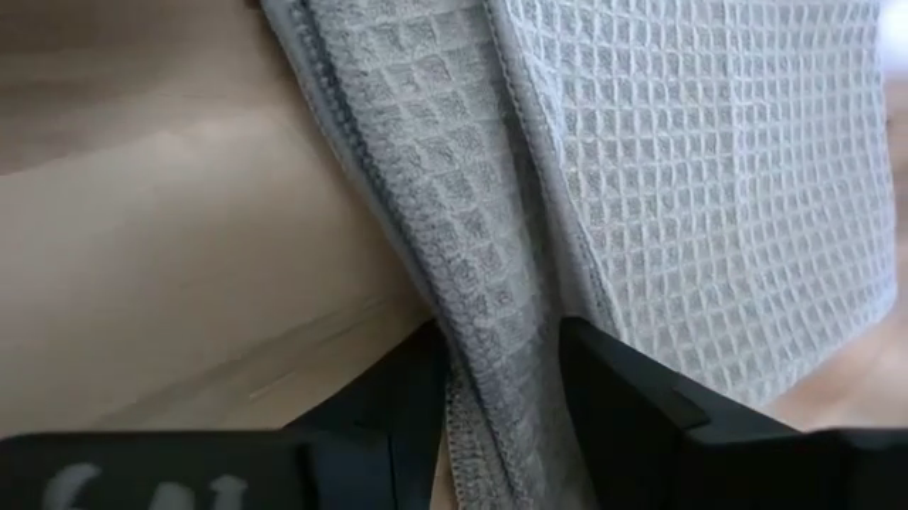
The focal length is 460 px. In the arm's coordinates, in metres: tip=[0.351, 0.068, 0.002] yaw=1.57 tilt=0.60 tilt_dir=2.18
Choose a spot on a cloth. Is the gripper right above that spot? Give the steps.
Cloth: pixel (613, 155)
Going straight down, the gripper lands at: (500, 339)
Error right in the picture ≈ 0.028 m
Error up in the picture ≈ 0.045 m
Picture right, in the arm's axes = (cos(yaw), sin(yaw)) = (cos(1.57), sin(1.57)) = (0.001, 1.000)
Picture up, in the arm's axes = (-sin(yaw), cos(yaw)) = (-1.000, 0.001)
Move = error right × picture right + error up × picture up = 0.028 × (0.001, 1.000) + 0.045 × (-1.000, 0.001) = (-0.045, 0.028) m
Target = tip + move = (0.351, 0.068) + (-0.045, 0.028) = (0.306, 0.096) m
Length of the move = √((-0.045)² + 0.028²) = 0.053 m
Lined up (within 0.02 m)? 0.053 ≥ 0.02, so no
